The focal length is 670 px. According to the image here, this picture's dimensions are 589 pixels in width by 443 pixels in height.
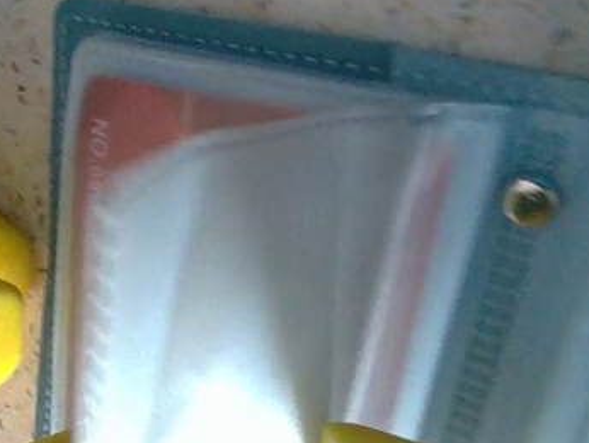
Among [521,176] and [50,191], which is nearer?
[521,176]

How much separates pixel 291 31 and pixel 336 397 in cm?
5.5

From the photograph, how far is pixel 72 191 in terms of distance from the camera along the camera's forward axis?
0.385ft

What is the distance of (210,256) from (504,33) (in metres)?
0.05

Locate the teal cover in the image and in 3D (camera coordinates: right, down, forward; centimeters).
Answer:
(223, 40), at (-1.1, -2.8, 10.2)

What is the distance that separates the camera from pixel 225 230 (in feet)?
0.33

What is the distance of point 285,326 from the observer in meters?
0.10

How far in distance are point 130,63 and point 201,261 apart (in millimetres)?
34

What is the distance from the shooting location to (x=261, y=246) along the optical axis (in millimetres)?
99

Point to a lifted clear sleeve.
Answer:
(223, 304)

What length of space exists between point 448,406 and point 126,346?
0.167ft

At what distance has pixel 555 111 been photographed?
0.09m

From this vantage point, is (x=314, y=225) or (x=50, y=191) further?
(x=50, y=191)

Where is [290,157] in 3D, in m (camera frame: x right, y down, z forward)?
(-0.001, -0.009, 0.096)

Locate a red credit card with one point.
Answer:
(164, 113)

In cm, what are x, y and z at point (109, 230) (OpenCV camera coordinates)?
(-3.1, 0.2, 10.9)

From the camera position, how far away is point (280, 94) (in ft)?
0.32

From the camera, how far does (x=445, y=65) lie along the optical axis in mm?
91

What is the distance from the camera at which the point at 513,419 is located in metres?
0.10
